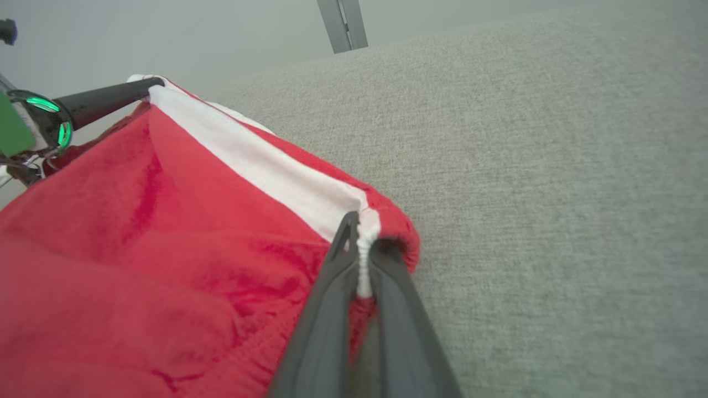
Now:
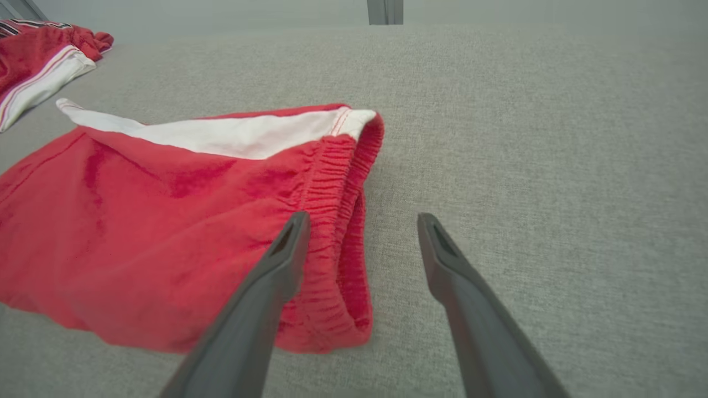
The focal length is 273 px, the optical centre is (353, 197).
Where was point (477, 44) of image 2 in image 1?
[429, 47]
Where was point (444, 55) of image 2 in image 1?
[392, 64]
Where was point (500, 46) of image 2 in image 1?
[456, 43]
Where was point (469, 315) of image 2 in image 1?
on the gripper
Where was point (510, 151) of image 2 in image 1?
[479, 156]
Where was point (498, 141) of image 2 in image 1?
[461, 146]
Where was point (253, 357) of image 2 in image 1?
on the gripper
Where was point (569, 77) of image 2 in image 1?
[544, 56]
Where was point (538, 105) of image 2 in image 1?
[509, 93]
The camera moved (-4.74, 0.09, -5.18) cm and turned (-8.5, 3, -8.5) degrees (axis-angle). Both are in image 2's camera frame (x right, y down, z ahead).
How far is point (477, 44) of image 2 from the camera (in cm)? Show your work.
Same point in image 1: (429, 47)
Lens distortion: small
Corrected for the turn = (429, 47) rotated by (8.5, -3, 8.5) degrees = (446, 6)
Disparity in y = 6 - 44 = -38 px
Pixels from centre = 6 - 197 = -191 px
Depth = (focal length · move down - pixels from centre · move ahead) / disparity = (273 · 0.09 - (-191) · (-5.18)) / (-38) = (24.57 - 989.38) / (-38) = -964.81 / (-38) = 25.4 cm
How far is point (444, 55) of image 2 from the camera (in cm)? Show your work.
Same point in image 1: (392, 64)
Lens distortion: small
Corrected for the turn = (392, 64) rotated by (8.5, -3, 8.5) degrees = (404, 18)
Disparity in x = 404 - 444 = -40 px
Pixels from centre = 404 - 353 = 51 px
Depth = (focal length · move right - pixels from centre · move ahead) / disparity = (273 · (-4.74) - 51 · (-5.18)) / (-40) = (-1294.02 - (-264.18)) / (-40) = -1029.84 / (-40) = 25.7 cm
